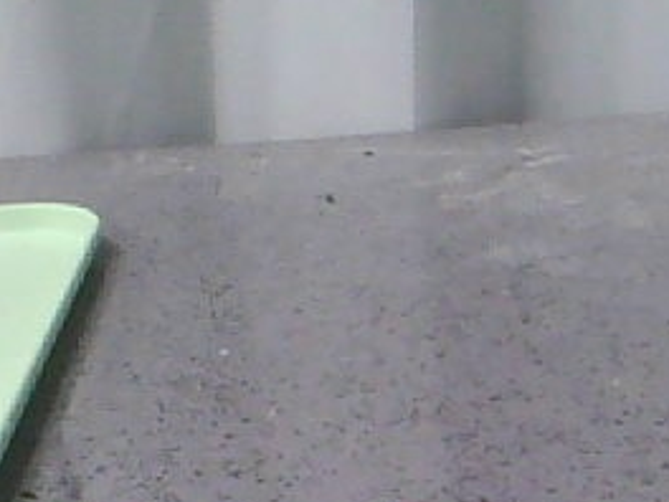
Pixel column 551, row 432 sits 13 inches from the camera.
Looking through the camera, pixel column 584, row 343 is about 16 inches away.
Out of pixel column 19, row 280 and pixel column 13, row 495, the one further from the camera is pixel column 19, row 280.
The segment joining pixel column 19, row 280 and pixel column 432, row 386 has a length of 7 inches.
